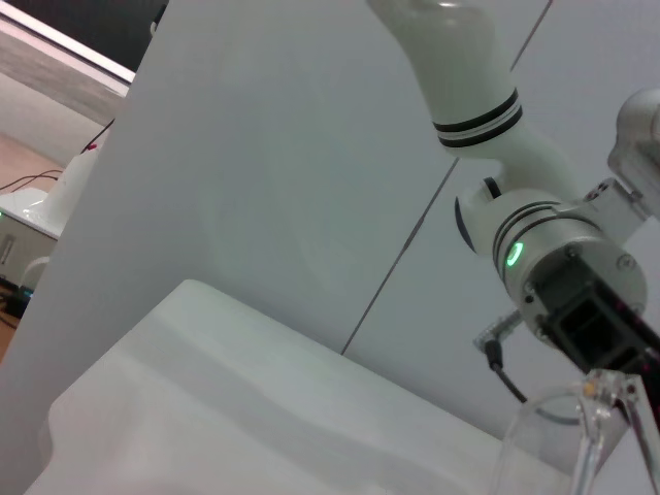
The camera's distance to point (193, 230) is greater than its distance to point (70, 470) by 16 in.
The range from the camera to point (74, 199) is 70 in.
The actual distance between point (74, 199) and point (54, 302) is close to 43 in.
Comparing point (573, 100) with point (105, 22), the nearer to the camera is point (573, 100).
